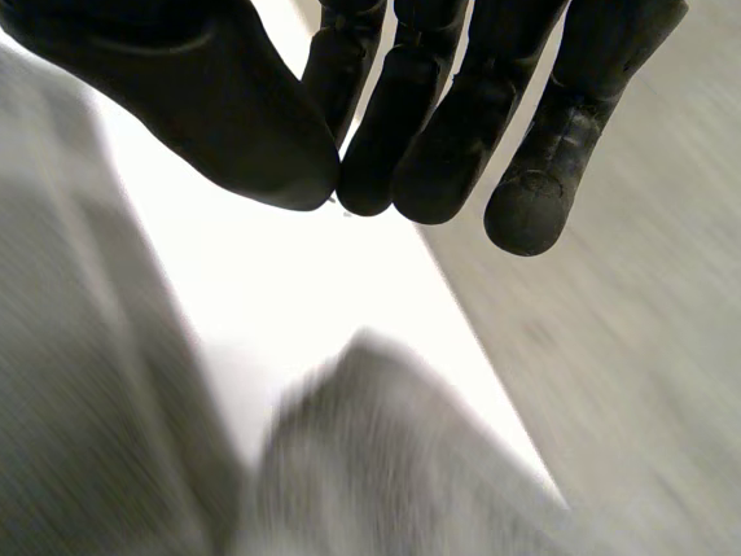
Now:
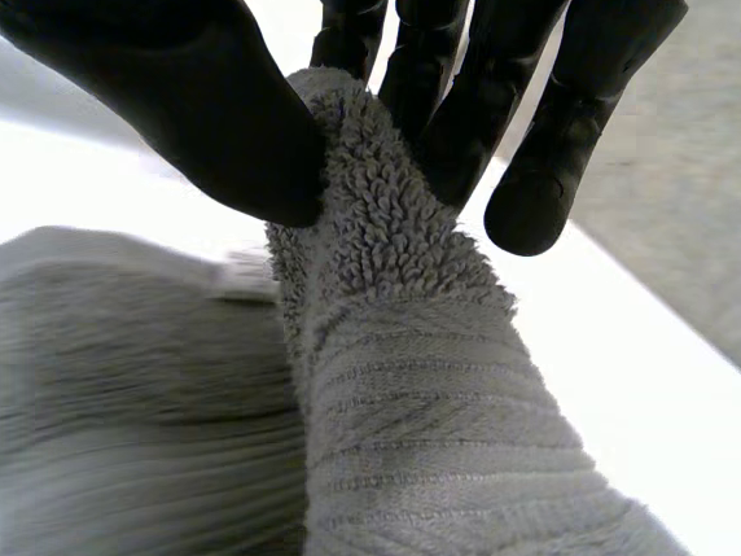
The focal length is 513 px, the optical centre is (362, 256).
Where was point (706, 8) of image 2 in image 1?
out of view
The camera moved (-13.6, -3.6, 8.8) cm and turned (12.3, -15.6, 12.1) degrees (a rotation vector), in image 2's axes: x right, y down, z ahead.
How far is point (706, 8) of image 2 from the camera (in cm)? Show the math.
In image 1: out of view, so can't triangulate
Depth by eye ≈ 59.6 cm
